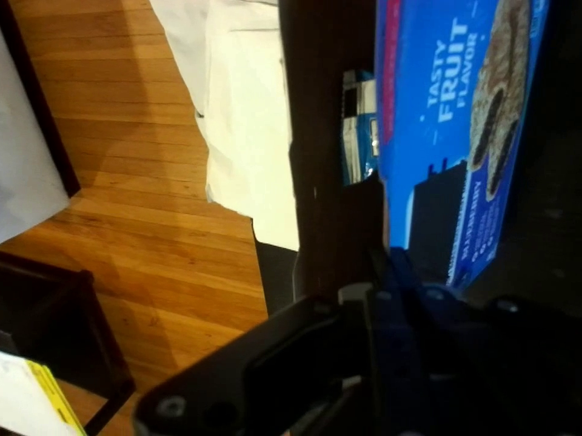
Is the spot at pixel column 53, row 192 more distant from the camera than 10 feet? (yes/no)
No
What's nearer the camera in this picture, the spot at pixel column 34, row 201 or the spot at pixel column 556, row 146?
The spot at pixel column 556, row 146
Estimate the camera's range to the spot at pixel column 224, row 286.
Approx. 5.8 feet
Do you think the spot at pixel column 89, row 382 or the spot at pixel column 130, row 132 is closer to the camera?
The spot at pixel column 130, row 132
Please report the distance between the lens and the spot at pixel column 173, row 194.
Approx. 5.3 feet
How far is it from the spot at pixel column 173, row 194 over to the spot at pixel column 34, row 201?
Approx. 1.6 feet
